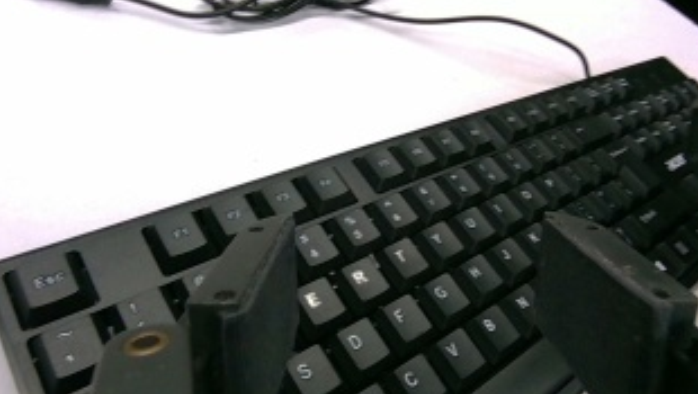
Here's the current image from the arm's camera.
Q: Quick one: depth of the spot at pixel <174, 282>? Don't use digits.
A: Fifteen centimetres
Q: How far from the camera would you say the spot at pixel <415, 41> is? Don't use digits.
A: Thirty-two centimetres
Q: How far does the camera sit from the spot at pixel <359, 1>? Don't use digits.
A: Thirty-two centimetres
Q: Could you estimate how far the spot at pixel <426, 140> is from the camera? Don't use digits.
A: Twenty-two centimetres
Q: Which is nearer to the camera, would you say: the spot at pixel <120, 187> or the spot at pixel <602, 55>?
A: The spot at pixel <120, 187>
